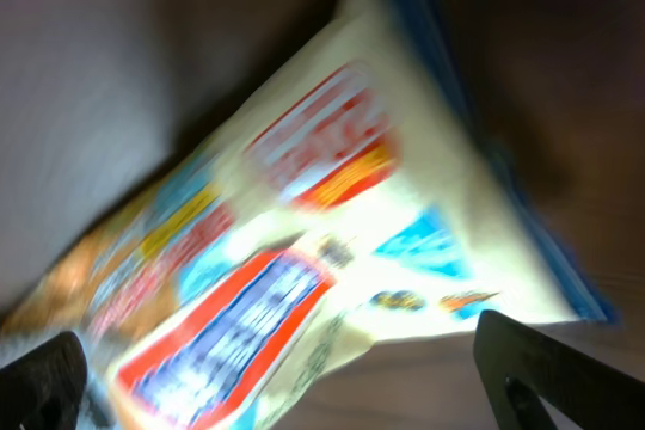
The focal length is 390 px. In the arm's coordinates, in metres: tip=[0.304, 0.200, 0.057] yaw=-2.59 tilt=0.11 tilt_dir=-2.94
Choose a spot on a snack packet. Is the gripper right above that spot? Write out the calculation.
Snack packet: at (330, 239)
Where the gripper would land: (254, 258)
Gap right in the picture: about 0.026 m
Gap up in the picture: about 0.008 m
Picture right, in the arm's axes = (cos(yaw), sin(yaw)) = (cos(-2.59), sin(-2.59)) = (-0.852, -0.524)
Picture up, in the arm's axes = (-sin(yaw), cos(yaw)) = (0.524, -0.852)
Move = gap right * picture right + gap up * picture up = 0.026 * (-0.852, -0.524) + 0.008 * (0.524, -0.852) = (-0.018, -0.020) m
Target = tip + move = (0.304, 0.200) + (-0.018, -0.020) = (0.286, 0.180) m
Distance to move = sqrt((-0.018)^2 + (-0.020)^2) = 0.027 m
Lined up (within 0.02 m)? 0.027 >= 0.02, so no
